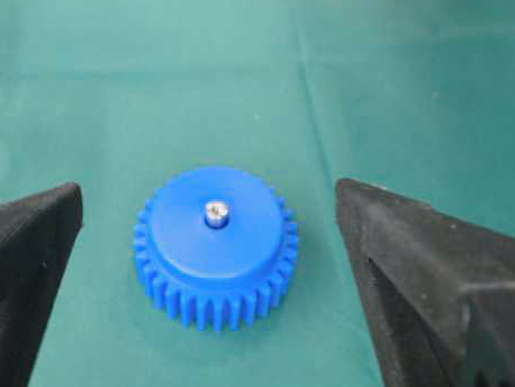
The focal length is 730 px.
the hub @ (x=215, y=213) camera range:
38 centimeters.
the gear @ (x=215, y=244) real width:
9 centimeters.
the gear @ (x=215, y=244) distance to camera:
37 centimeters.
